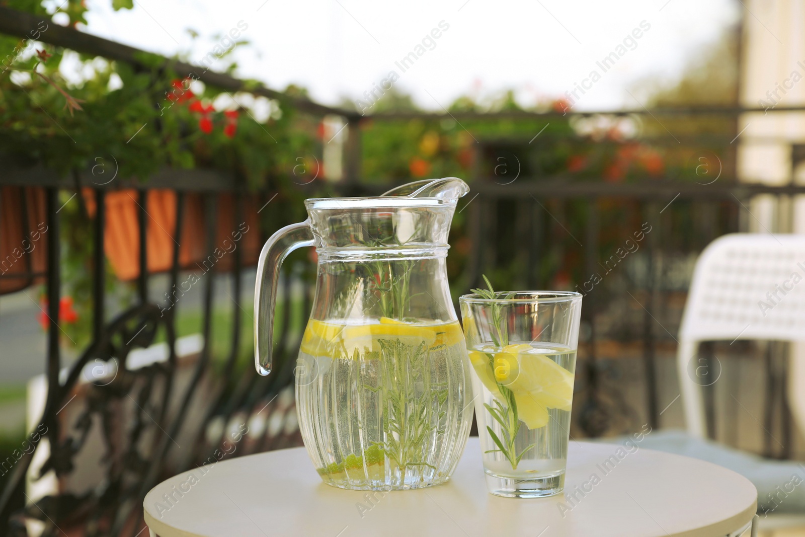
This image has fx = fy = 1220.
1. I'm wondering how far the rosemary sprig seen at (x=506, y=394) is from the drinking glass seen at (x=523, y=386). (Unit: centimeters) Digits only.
1.5
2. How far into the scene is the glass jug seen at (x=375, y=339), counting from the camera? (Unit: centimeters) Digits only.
90.2
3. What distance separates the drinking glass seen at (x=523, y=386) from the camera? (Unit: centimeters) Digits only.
87.8
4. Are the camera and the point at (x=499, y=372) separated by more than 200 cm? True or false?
false
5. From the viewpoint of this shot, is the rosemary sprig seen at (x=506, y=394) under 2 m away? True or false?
true
